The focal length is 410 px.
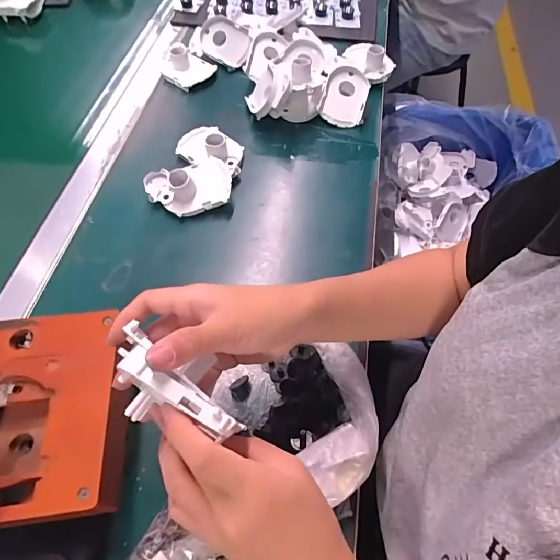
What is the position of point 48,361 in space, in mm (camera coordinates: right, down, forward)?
(-183, 64, 337)

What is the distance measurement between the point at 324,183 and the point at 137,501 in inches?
15.61

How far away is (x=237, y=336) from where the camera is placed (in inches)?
10.24

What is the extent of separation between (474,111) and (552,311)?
715mm

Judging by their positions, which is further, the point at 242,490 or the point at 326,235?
the point at 326,235

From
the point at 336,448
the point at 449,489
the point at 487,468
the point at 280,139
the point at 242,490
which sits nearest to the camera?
the point at 242,490

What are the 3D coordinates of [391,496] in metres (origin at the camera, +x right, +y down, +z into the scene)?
(0.099, 0.191, 0.352)

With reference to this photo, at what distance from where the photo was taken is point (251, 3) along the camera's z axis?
2.359 feet

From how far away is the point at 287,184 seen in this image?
528 mm

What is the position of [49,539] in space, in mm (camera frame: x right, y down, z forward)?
(-169, 191, 312)

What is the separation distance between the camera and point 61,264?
46.2 cm

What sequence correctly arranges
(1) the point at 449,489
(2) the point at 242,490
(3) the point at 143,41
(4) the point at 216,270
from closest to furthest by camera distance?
(2) the point at 242,490 → (1) the point at 449,489 → (4) the point at 216,270 → (3) the point at 143,41

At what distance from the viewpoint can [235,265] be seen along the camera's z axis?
1.523 feet

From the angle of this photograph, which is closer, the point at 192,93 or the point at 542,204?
the point at 542,204

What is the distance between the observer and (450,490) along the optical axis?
0.282m

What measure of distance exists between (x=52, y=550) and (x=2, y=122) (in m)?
0.842

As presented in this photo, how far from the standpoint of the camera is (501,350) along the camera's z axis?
24.8cm

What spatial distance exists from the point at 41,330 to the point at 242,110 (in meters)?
0.406

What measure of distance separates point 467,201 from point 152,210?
2.069ft

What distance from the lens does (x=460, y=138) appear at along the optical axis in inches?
33.02

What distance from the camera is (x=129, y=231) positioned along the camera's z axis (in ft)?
1.605

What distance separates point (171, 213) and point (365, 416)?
1.050 feet

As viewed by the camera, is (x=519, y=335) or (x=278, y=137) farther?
(x=278, y=137)
